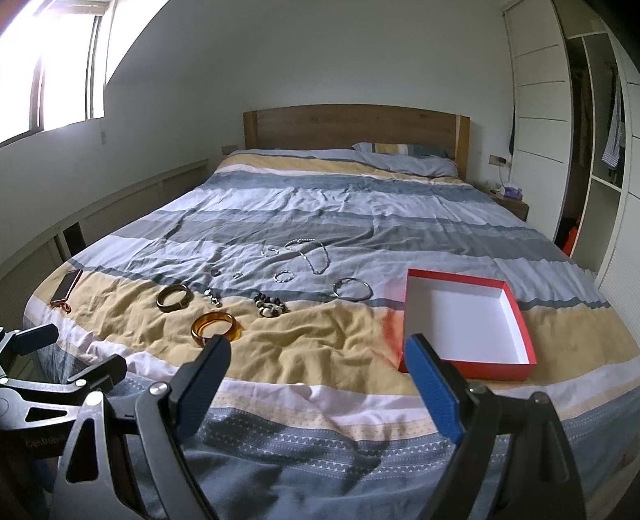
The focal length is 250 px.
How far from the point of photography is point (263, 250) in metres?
0.580

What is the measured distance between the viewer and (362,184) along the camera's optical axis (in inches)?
46.84

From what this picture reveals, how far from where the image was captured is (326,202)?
0.910 meters

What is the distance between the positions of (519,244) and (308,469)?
778mm

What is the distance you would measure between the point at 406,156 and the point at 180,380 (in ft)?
5.878

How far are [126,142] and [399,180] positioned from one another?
1.741 metres

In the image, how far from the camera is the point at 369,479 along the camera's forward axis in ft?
0.543

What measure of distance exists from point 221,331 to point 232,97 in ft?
7.228

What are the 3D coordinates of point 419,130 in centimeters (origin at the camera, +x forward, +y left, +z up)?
(165.1, -77.1, 101.0)

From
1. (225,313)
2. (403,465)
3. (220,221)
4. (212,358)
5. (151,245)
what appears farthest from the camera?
(220,221)

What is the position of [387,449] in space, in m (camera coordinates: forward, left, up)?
(0.196, -0.070, -0.193)

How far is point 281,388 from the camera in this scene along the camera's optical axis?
26.2 cm

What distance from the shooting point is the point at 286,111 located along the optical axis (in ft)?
5.797

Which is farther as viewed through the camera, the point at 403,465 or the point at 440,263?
the point at 440,263

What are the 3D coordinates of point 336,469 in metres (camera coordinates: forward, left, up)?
(0.177, -0.016, -0.199)

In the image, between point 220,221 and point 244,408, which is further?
point 220,221

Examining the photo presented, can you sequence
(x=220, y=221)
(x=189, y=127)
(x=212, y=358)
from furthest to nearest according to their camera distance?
(x=189, y=127) > (x=220, y=221) > (x=212, y=358)

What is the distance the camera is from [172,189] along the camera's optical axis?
67.45 inches

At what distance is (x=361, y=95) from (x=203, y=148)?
1.492m

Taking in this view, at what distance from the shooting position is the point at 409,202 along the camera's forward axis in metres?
0.935

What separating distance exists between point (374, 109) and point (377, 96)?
13.2 cm

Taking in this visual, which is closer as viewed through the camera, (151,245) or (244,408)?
(244,408)

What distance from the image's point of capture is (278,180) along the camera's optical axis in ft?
4.221
